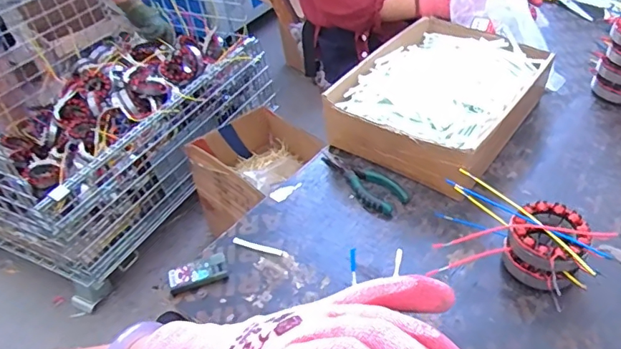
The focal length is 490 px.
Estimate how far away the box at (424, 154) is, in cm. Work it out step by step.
Edge pixels: (351, 70), (510, 139)
Physical size ≈ 27.5 cm
Size in the image = √((510 - 351)² + (139 - 70)²) = 173 px
Depth = focal length · physical size / size in the image = 490 · 27.5 / 173 = 77.9 cm
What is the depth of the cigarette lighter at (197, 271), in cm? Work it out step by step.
Edge pixels: (168, 283), (226, 264)
Physical size ≈ 7.4 cm
Size in the image = √((226 - 168)² + (283 - 264)²) = 61 px
Depth = focal length · physical size / size in the image = 490 · 7.4 / 61 = 59.4 cm
